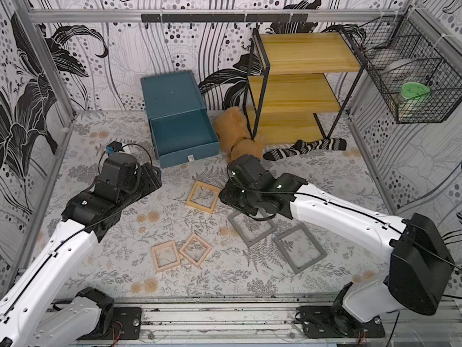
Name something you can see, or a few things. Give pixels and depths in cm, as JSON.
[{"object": "black wire basket", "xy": [423, 76], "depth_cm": 90.5}, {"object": "striped sock", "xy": [299, 146], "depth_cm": 109.9}, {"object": "green lidded cup", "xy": [413, 101], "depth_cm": 82.2}, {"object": "yellow wooden shelf rack", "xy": [299, 86], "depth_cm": 108.5}]
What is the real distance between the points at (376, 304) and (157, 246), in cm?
55.6
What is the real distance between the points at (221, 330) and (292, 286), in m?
0.222
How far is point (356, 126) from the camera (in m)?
1.248
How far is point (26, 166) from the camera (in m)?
0.973
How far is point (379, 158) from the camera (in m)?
1.106
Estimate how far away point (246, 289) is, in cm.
80.6
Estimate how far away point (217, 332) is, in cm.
74.2
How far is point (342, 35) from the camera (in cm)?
96.9
